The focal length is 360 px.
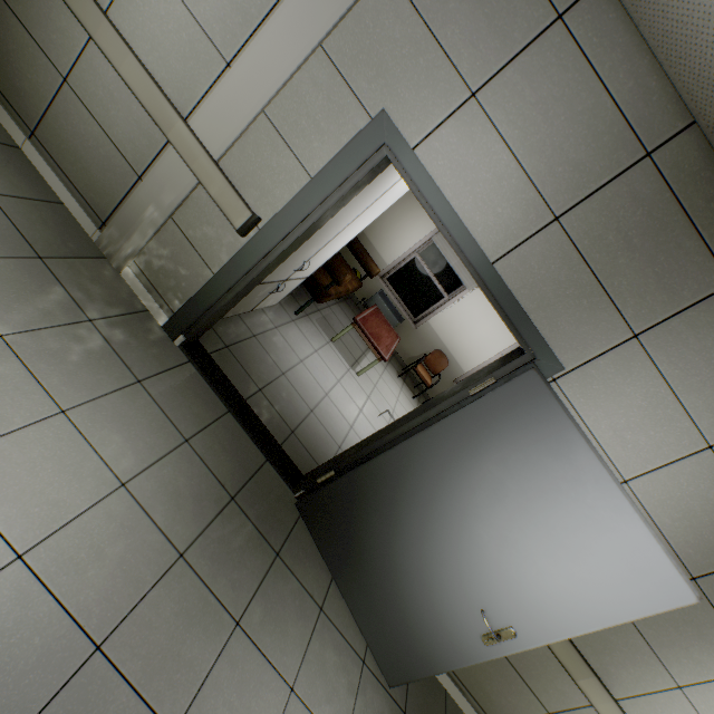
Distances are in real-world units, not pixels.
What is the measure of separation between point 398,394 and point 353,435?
7.69ft

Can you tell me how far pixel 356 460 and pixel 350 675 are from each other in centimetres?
139

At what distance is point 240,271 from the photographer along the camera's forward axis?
8.25ft

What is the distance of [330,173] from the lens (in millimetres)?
2199

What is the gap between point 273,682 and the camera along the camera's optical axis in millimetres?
1979

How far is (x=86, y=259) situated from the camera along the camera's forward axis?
8.48 feet

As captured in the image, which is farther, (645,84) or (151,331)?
(151,331)

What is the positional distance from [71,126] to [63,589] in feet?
9.65

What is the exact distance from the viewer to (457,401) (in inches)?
94.5

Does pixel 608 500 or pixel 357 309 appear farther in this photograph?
pixel 357 309

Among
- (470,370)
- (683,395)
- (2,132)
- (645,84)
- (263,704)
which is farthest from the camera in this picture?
(470,370)

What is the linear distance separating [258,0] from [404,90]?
3.32ft

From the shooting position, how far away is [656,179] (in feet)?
6.06

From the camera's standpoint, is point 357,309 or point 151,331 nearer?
point 151,331

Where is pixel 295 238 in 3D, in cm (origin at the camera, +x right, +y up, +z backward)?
(-41, 79, -238)

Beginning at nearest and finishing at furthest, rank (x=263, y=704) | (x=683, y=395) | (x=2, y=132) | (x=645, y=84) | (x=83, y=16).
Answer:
1. (x=645, y=84)
2. (x=263, y=704)
3. (x=683, y=395)
4. (x=83, y=16)
5. (x=2, y=132)

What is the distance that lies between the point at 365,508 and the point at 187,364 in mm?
1744

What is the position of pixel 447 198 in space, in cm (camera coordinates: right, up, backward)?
(54, 94, -210)

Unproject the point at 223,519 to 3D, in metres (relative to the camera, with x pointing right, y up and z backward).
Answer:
(-0.86, -1.04, -2.29)

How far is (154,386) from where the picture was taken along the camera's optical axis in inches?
96.0

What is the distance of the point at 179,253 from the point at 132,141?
2.61 feet

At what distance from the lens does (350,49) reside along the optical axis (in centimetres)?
203

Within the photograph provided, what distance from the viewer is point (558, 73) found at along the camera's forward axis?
1.83 metres
